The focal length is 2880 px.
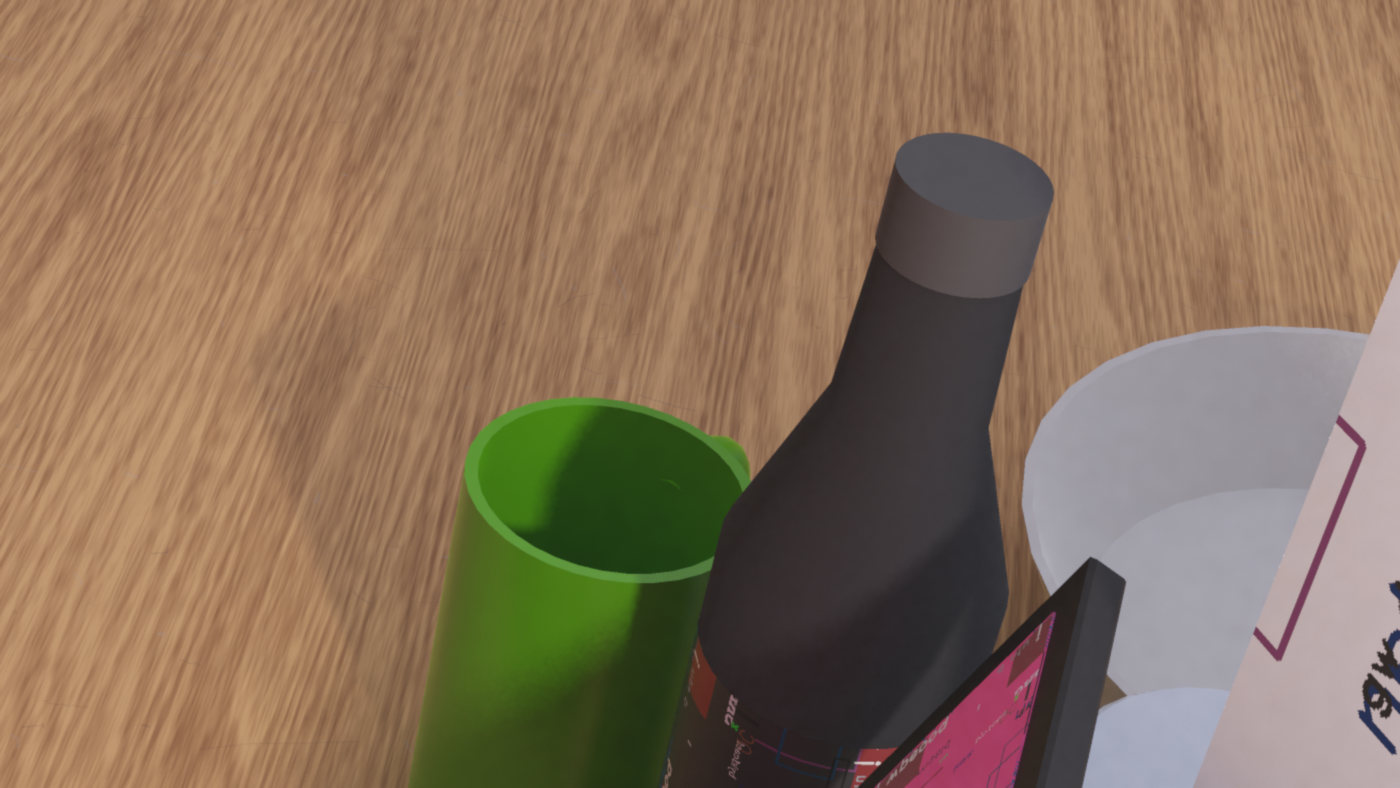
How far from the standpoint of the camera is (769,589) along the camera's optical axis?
563 mm

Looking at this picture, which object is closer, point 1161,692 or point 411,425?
point 1161,692

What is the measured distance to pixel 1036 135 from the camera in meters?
1.03

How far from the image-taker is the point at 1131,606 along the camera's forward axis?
81.1 cm

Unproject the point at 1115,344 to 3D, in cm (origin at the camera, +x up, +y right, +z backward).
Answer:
(1.6, 13.4, -92.9)

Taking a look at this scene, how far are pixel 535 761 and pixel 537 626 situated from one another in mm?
39

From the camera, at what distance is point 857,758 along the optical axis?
574 millimetres

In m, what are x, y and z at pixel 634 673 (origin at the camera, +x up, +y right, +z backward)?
(-0.062, -0.015, -0.640)

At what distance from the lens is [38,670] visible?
713mm

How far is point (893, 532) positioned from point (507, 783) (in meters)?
0.15

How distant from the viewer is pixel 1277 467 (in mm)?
871

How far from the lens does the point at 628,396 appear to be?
85.5cm

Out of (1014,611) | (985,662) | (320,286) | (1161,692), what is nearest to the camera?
(985,662)

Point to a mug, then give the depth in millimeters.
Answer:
[560, 630], 632 millimeters

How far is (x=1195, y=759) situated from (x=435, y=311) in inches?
13.15

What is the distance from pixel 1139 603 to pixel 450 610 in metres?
0.24

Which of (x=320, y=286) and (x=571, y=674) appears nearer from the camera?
(x=571, y=674)

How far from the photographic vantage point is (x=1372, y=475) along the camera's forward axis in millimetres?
419
